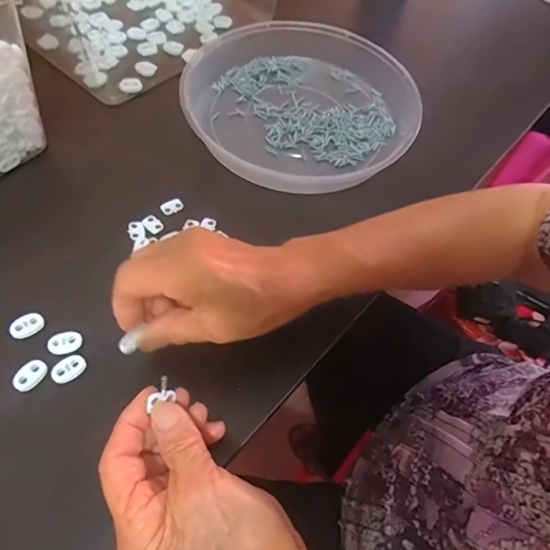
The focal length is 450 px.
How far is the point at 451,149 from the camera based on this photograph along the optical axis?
93.9 cm

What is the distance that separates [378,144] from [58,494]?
0.442 meters

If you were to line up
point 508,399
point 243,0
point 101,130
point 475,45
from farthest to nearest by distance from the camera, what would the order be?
point 475,45 → point 243,0 → point 101,130 → point 508,399

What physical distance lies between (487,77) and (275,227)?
0.604 m

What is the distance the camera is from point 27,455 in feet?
1.230

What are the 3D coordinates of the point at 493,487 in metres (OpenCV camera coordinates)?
(0.132, 0.129, 0.271)

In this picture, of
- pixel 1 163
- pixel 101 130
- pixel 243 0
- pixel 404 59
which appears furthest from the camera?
pixel 404 59

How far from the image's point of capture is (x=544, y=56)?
0.721 metres

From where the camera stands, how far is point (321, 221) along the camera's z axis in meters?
0.435

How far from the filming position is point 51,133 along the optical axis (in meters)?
0.437

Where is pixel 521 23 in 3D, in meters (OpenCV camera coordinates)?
(0.381, -0.389, 0.689)

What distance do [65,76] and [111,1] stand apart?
0.511 feet

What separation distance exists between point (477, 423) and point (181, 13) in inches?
21.90

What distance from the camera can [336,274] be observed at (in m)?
0.278

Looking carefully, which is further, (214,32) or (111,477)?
(214,32)

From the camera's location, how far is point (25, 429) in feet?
1.252

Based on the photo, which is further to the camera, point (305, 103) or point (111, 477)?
point (305, 103)

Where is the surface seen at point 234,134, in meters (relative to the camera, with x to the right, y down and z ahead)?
(-0.041, -0.143, 0.455)

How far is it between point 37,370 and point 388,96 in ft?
1.428

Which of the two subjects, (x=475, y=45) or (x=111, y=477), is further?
(x=475, y=45)

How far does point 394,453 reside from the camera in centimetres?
37.9

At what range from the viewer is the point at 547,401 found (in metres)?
0.268

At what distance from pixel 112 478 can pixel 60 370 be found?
0.111 metres
